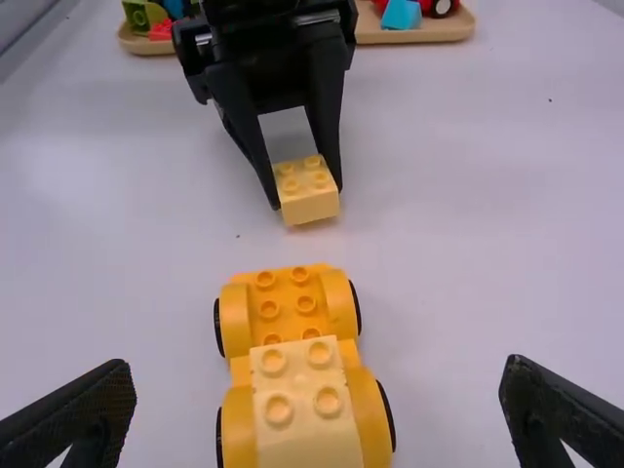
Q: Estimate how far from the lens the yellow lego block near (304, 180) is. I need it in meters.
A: about 0.214 meters
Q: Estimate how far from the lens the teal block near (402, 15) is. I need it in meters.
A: about 0.386 meters
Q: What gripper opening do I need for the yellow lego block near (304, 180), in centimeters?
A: about 3.1 centimeters
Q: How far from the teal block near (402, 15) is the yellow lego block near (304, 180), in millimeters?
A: about 277 millimeters
